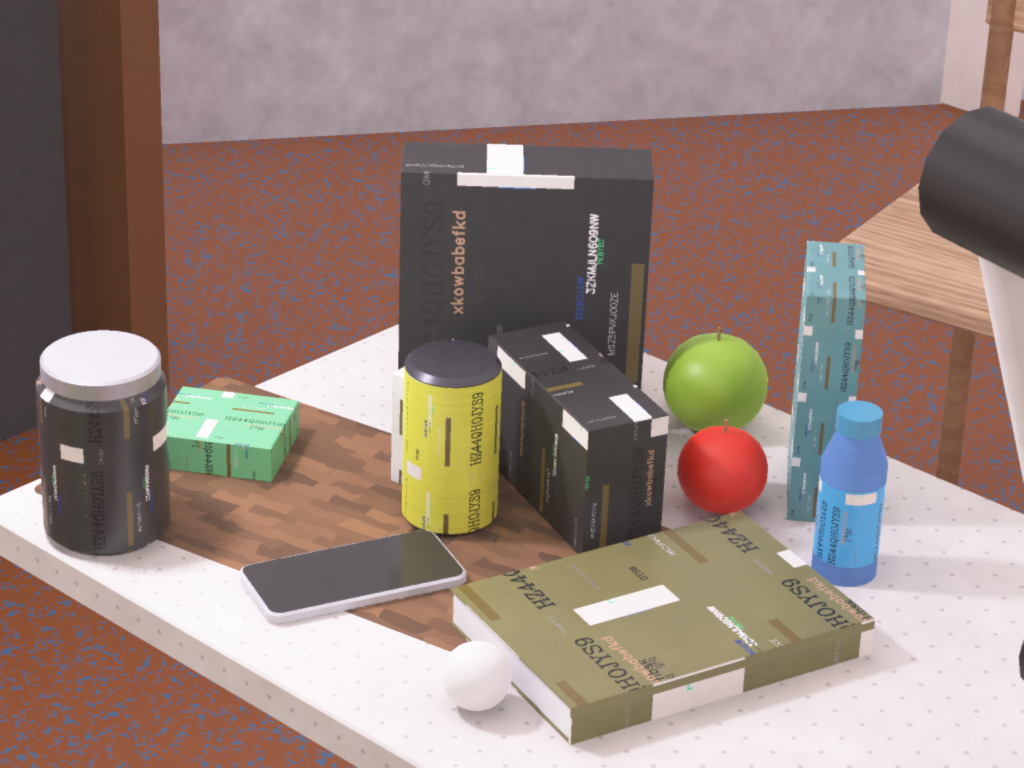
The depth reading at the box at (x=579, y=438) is 1.81 m.
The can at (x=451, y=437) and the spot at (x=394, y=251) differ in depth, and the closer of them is the can at (x=451, y=437).
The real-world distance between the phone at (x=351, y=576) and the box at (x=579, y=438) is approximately 0.18 m.
